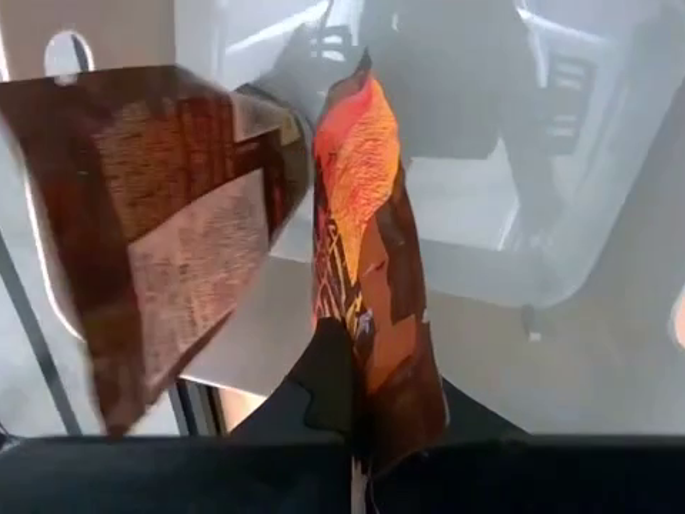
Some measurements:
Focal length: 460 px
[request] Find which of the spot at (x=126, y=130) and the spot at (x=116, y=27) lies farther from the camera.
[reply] The spot at (x=116, y=27)
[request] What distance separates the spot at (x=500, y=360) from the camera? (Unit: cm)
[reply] 17.2cm
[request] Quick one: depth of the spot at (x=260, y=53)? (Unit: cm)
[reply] 17.1cm
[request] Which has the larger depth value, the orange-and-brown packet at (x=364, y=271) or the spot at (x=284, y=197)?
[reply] The spot at (x=284, y=197)
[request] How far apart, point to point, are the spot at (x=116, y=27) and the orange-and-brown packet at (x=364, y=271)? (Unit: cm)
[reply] 13.5cm
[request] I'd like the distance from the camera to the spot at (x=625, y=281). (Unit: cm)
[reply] 16.7cm
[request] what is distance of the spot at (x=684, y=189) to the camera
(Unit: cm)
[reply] 15.2cm
